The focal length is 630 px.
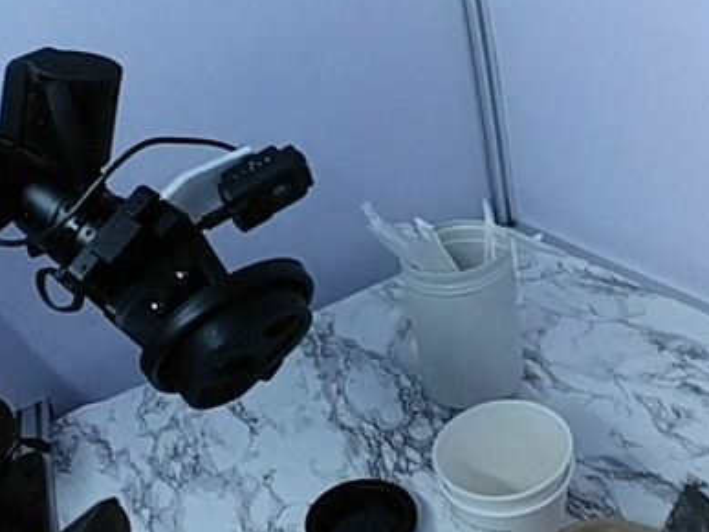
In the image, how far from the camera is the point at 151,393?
0.743 metres

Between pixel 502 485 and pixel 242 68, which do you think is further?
pixel 242 68

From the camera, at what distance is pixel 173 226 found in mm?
315

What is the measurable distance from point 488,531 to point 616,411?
24.3cm

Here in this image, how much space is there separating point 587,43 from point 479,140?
0.901ft

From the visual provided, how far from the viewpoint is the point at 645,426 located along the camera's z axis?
51.8cm

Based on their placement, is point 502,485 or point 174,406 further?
point 174,406

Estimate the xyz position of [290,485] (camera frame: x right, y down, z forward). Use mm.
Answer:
(-60, 202, 561)

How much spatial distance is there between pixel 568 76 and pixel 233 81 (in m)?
0.429

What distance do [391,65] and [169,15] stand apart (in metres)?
0.314

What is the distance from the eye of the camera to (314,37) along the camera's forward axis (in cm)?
78.3

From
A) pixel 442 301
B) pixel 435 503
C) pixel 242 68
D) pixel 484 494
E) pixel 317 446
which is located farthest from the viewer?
pixel 242 68

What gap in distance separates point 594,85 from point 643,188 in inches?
5.59

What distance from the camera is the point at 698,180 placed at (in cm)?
63.0

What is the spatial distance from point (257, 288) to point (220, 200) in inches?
4.31

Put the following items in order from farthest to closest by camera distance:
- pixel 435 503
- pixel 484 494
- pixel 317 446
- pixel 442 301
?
pixel 317 446
pixel 442 301
pixel 435 503
pixel 484 494

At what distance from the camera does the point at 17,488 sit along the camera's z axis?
1.791 ft

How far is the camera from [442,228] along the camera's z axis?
0.626 metres

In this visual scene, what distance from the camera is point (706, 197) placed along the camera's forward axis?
0.626m

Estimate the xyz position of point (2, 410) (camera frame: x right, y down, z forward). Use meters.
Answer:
(-0.339, 0.142, 0.537)

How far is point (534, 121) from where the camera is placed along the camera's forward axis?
859 millimetres

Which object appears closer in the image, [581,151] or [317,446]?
[317,446]

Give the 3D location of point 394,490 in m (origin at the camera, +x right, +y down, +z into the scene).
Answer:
(0.032, 0.186, 0.503)
